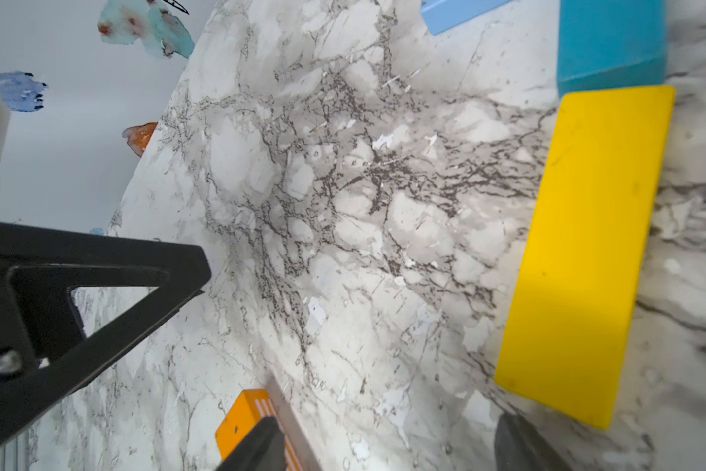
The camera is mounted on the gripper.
gripper move toward the yellow neck block @ (587, 253)	right 5.7 cm, up 4.5 cm and forward 2.1 cm
